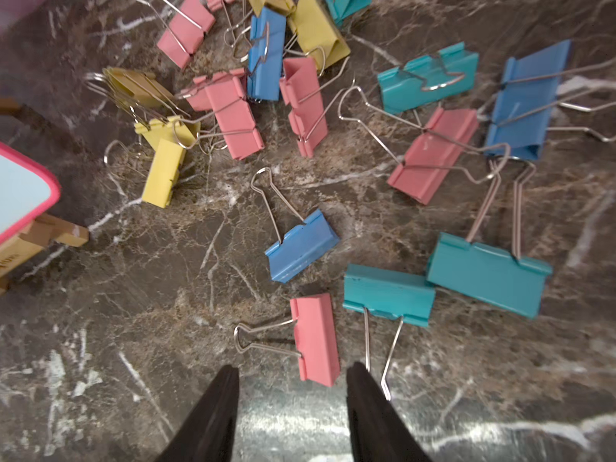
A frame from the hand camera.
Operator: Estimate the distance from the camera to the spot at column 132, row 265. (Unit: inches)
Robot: 9.3
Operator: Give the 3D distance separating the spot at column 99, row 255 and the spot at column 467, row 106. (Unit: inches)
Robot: 13.3
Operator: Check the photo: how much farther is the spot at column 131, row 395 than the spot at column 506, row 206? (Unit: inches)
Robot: 2.6
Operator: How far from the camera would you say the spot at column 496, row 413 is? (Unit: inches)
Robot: 6.1
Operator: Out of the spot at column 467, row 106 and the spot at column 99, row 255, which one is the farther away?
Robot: spot at column 99, row 255
